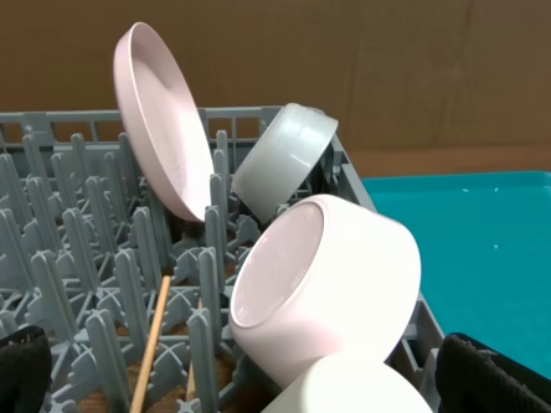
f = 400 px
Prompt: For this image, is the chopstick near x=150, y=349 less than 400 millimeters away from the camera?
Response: yep

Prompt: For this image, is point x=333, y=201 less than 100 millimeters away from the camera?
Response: nope

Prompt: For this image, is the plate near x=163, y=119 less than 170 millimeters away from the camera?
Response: nope

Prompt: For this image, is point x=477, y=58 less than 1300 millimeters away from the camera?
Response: yep

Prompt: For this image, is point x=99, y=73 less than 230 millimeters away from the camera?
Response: nope

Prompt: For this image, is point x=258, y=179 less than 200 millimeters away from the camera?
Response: nope

